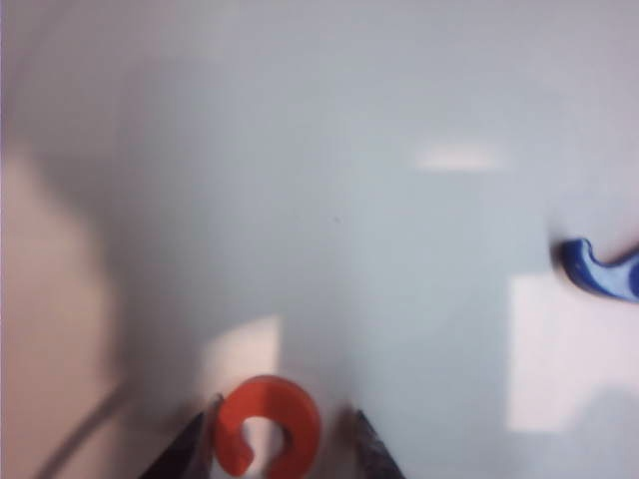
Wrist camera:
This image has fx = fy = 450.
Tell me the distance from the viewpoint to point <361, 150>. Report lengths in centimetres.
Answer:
10.7 cm
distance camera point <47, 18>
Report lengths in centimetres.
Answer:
11.4 cm
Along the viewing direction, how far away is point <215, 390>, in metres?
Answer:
0.104 m
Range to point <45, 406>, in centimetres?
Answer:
10.6 cm
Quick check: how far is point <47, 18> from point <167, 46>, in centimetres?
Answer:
3.3 cm
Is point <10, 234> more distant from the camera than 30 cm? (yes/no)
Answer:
No
